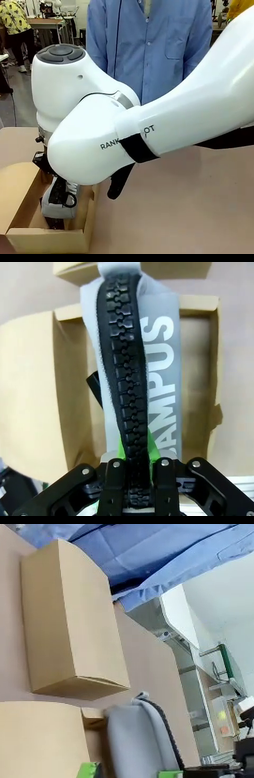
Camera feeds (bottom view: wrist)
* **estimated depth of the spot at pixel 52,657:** 49 centimeters
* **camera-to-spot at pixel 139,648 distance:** 100 centimeters
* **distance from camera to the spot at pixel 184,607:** 186 centimeters
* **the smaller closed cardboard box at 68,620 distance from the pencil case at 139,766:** 24 centimeters
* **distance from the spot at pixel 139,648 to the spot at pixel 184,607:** 94 centimeters
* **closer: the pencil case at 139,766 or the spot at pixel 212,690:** the pencil case at 139,766
